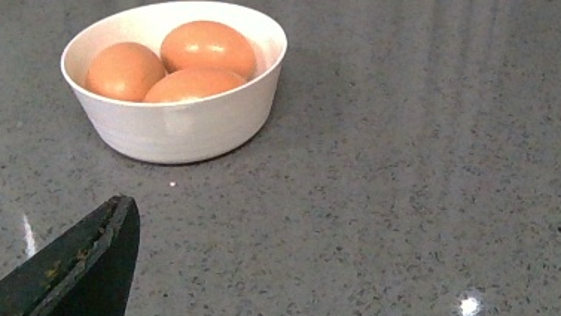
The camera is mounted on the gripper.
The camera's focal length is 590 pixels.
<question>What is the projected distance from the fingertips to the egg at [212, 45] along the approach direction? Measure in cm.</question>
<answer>23 centimeters.</answer>
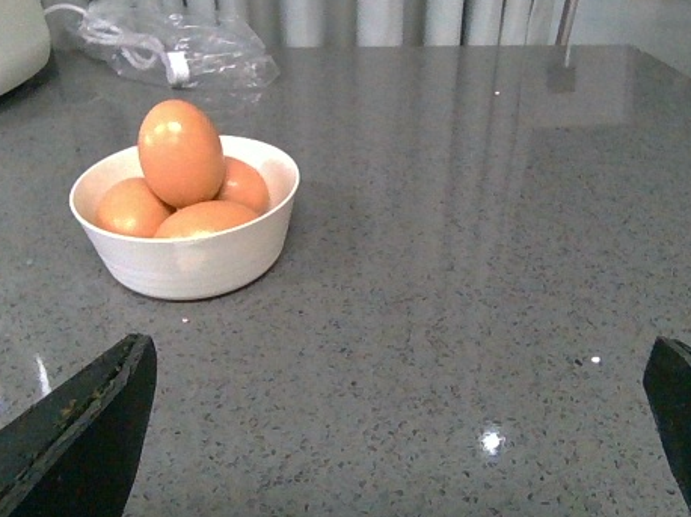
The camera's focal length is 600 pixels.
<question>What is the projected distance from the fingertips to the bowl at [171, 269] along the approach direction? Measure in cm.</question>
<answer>16 centimeters.</answer>
